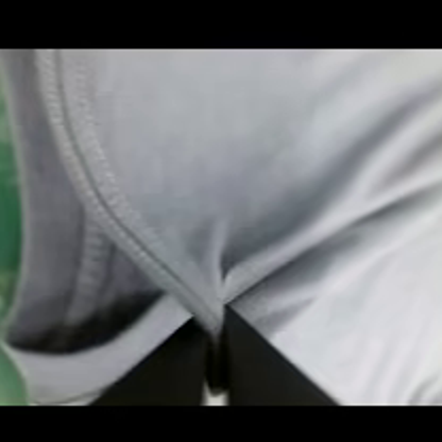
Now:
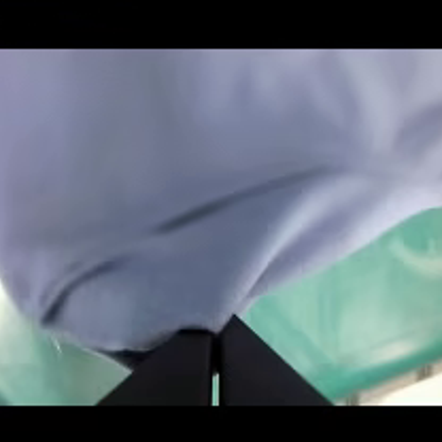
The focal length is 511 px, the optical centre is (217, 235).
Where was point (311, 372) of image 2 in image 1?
out of view
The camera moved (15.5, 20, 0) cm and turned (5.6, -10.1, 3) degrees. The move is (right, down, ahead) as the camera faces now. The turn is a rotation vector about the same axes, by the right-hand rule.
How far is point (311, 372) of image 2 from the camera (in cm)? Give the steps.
In image 1: out of view, so can't triangulate
Depth ≈ 37.2 cm
